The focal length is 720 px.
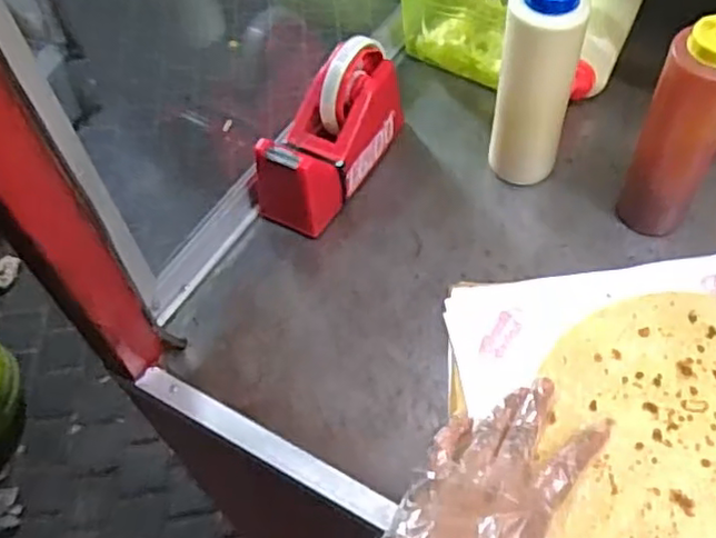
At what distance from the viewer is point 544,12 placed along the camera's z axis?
0.500 meters

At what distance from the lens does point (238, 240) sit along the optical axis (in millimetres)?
627

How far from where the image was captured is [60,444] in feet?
5.513

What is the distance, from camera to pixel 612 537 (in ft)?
1.514

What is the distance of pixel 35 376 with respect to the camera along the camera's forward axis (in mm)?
1721

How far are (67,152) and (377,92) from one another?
287 mm

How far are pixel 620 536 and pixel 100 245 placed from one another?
382 mm

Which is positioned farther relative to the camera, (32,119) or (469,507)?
(469,507)

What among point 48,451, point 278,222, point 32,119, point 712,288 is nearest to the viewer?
point 32,119

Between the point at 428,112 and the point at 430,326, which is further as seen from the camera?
the point at 428,112

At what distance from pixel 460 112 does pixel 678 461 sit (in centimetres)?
37.5

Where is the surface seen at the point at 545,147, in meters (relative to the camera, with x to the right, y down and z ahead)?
(0.160, -0.104, 0.606)

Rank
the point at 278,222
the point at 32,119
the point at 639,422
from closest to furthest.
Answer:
the point at 32,119
the point at 639,422
the point at 278,222

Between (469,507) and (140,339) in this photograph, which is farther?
(140,339)

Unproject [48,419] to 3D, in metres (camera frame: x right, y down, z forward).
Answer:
(-0.687, 0.336, 1.696)

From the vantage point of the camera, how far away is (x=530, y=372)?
534mm

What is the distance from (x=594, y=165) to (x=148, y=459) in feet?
4.063

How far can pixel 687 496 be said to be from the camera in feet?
1.538

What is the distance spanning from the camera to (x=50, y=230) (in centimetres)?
42.2

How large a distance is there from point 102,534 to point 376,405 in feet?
4.094

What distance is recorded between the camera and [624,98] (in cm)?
68.5

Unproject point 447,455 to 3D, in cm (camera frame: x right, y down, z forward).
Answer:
(6.1, 12.5, 48.5)

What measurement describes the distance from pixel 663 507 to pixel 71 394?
4.982ft
